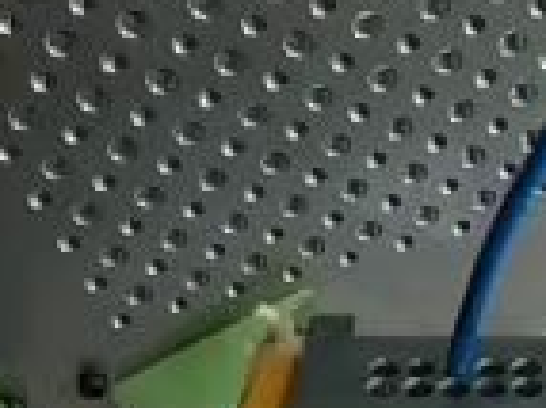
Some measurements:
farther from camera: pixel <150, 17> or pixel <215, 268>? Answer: Pixel <215, 268>
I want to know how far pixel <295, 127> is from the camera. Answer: About 14.1 inches
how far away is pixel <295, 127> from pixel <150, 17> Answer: About 2.3 inches
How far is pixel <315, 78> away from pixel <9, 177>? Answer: About 3.8 inches
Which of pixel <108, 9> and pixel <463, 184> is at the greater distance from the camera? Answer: Pixel <463, 184>
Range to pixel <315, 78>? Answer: About 13.4 inches
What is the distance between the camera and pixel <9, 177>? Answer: About 14.2 inches
